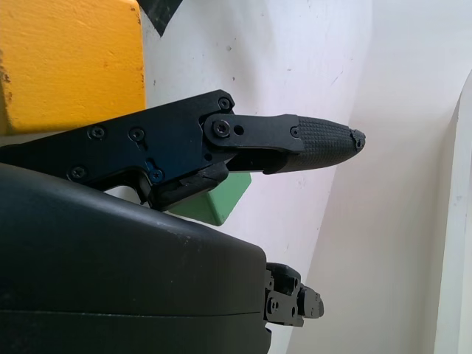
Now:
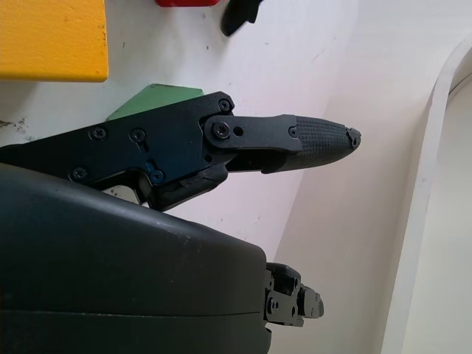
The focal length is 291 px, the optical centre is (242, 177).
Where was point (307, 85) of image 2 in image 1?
[329, 108]
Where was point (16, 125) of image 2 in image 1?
hidden
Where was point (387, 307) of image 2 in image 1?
[432, 340]
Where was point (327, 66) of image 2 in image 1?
[346, 87]
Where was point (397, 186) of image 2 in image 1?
[428, 206]
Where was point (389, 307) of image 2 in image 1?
[435, 340]
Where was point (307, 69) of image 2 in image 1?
[327, 92]
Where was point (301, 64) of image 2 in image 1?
[322, 87]
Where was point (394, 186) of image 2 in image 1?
[425, 206]
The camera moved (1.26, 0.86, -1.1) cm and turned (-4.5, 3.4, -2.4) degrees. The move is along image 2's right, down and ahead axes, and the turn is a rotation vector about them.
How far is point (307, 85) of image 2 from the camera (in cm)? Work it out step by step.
Same point in image 1: (329, 108)
Lens distortion: small
With the camera's turn undone = (329, 108) rotated by (4.5, -3.4, 2.4) degrees = (315, 88)
Disparity in x = 315 - 307 = 8 px, too small to triangulate
Depth ≈ 58.6 cm
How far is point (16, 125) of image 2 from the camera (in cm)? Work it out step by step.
Same point in image 1: hidden, so can't triangulate
Depth ≈ 13.9 cm
